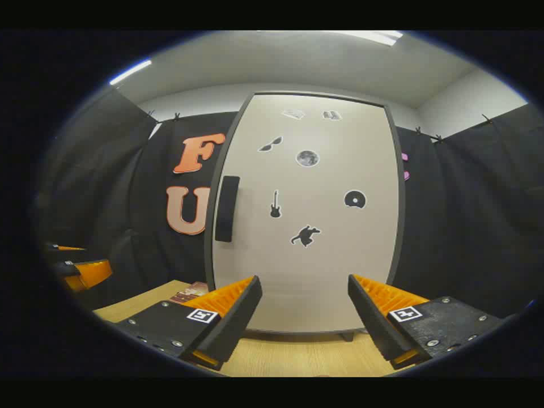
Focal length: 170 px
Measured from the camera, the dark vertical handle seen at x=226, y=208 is 0.338 m away.
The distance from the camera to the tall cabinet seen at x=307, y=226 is 0.317 m.
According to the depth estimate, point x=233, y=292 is 0.117 m from the camera.
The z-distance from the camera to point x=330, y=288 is 0.293 m.
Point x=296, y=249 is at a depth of 0.316 m.
